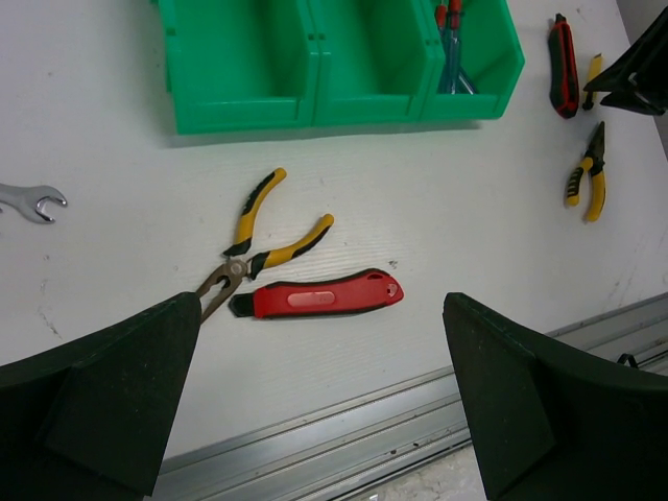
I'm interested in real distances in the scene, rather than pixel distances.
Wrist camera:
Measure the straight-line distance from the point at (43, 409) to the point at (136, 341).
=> ~3.3 cm
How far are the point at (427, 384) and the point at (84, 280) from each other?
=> ~32.0 cm
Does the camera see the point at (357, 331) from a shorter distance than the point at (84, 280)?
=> No
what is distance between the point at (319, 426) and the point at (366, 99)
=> ~30.3 cm
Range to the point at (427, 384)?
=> ~40.6 cm
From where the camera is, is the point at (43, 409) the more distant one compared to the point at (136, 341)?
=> No
